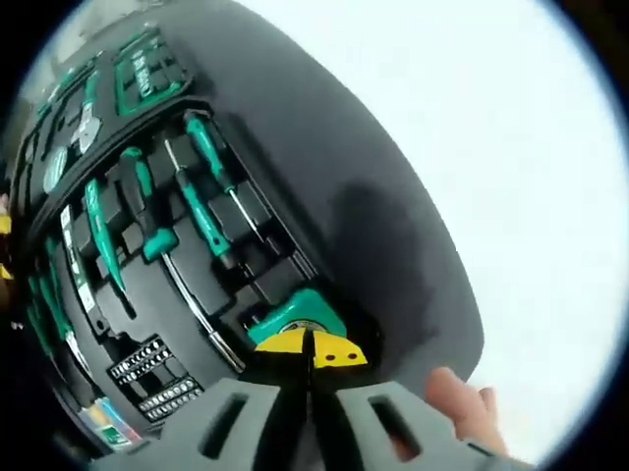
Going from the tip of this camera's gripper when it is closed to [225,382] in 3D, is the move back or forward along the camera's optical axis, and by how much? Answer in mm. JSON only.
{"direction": "back", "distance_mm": 74}

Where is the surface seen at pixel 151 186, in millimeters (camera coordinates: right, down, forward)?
(-124, -38, 120)

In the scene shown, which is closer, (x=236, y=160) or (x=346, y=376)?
(x=346, y=376)

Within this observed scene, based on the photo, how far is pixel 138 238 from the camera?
0.366ft

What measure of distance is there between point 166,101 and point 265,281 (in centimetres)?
19.1

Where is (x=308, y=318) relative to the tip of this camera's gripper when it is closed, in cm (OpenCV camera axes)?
(-1.5, -0.2, 0.0)

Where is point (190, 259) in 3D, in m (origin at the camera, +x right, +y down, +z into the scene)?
(-0.084, 0.016, 0.123)

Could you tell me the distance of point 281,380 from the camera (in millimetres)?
62

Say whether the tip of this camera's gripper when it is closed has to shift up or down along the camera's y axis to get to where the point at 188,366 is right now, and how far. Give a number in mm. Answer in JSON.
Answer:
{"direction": "down", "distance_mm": 37}

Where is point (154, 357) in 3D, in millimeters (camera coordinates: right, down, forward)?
(-116, 89, 98)

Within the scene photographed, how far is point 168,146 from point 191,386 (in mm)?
189

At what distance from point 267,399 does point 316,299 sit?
85mm

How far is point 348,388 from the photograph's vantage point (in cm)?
6.0

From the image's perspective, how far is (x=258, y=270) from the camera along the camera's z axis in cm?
13.7

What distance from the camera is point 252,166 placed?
0.15m

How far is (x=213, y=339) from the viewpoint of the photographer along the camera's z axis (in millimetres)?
116

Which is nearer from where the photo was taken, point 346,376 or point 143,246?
point 346,376

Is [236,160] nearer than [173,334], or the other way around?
[173,334]

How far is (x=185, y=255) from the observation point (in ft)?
0.40

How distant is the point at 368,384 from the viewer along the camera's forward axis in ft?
0.20

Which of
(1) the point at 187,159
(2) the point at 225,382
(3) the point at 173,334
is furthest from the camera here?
(1) the point at 187,159

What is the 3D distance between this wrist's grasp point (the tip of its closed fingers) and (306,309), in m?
0.02

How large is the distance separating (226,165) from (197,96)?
0.276 feet

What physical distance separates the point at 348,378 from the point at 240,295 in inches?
3.54

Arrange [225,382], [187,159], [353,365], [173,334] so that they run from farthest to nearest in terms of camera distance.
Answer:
[187,159] → [173,334] → [353,365] → [225,382]

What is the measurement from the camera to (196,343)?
11.2cm

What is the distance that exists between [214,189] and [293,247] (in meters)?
0.07
